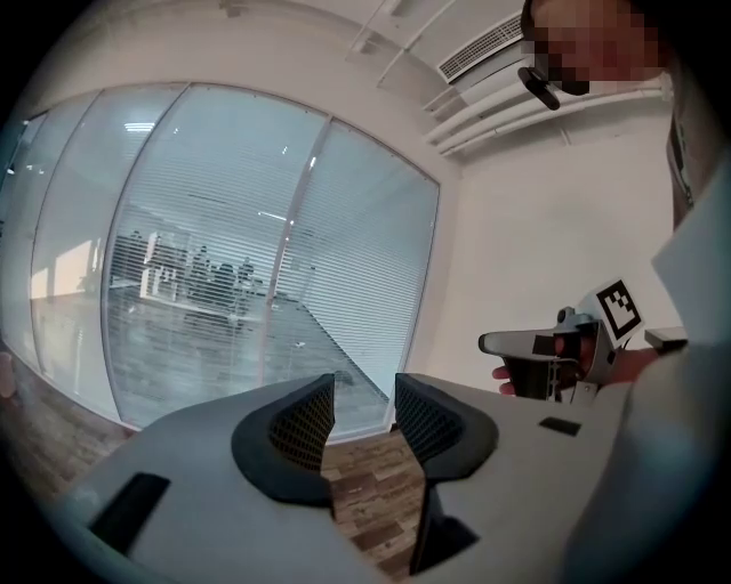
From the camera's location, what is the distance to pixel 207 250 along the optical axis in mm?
704

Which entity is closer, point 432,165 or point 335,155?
point 335,155

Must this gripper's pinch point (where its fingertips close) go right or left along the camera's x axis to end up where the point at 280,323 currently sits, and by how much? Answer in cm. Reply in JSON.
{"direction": "left", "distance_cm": 50.5}

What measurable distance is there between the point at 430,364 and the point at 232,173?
213.2 cm

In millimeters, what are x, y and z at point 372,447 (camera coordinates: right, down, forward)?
(59, 1353, 1178)

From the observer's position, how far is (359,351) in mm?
1200

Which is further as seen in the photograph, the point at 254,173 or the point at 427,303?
the point at 427,303

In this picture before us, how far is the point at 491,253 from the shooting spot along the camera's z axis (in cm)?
126.8

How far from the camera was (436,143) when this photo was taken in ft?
4.378

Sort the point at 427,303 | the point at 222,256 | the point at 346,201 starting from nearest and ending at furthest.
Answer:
1. the point at 222,256
2. the point at 346,201
3. the point at 427,303

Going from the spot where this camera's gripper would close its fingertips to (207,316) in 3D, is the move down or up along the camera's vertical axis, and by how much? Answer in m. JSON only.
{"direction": "down", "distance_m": 0.086}

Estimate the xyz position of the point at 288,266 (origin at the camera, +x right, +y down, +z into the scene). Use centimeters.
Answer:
(-44.3, -13.9, 93.3)

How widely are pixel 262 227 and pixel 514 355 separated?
107.9 centimetres

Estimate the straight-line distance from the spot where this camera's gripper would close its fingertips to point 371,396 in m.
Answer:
1.463

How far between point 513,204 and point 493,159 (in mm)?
624

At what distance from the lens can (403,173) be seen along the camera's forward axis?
1.240m

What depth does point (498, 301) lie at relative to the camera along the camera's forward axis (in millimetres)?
1171

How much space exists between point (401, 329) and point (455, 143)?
178.8 cm

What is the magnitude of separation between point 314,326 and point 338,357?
0.285m

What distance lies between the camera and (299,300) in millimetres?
980

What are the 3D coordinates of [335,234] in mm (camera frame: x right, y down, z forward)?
(-193, -353, 1045)

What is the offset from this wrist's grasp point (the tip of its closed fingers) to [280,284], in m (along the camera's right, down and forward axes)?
(-0.491, -0.087, 0.807)

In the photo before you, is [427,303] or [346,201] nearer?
[346,201]

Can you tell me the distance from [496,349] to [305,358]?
1078mm

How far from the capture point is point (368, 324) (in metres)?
1.214

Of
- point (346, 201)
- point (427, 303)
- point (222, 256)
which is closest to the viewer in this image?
point (222, 256)

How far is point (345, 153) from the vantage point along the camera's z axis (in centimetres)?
100.4
